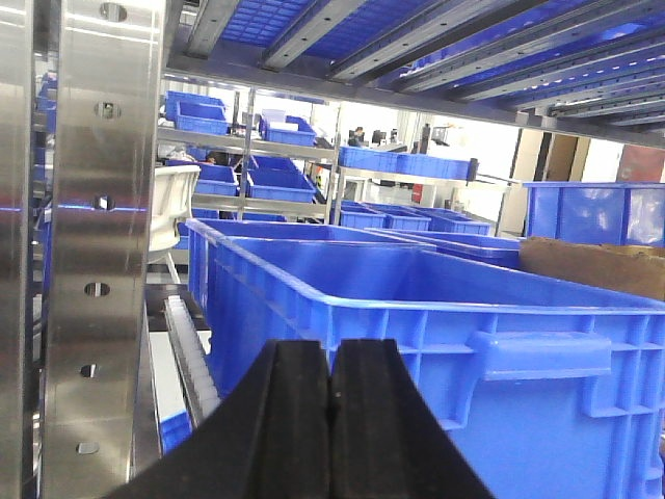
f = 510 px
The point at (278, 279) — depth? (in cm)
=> 37.2 centimetres.
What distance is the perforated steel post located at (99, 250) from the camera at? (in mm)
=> 278 millimetres.
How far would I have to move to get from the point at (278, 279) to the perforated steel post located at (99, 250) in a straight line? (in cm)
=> 13.2 centimetres.
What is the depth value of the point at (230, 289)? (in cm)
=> 53.8 centimetres.
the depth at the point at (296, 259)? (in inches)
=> 28.1 inches.
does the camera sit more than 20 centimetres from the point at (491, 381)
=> Yes.
